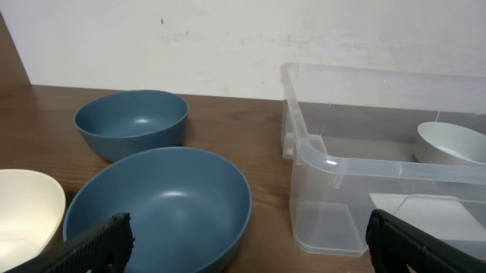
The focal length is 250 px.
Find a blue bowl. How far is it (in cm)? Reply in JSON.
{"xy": [130, 122], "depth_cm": 46.2}
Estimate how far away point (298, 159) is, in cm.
20.9
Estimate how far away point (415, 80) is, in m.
0.401
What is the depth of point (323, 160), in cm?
19.0
